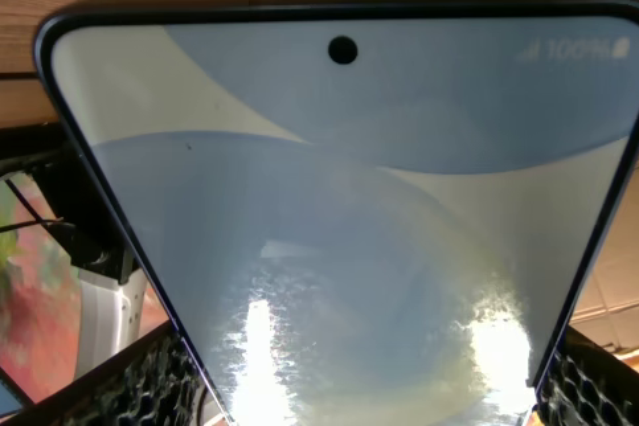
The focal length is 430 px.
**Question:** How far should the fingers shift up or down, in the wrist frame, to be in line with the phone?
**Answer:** Up: 0.052 metres.

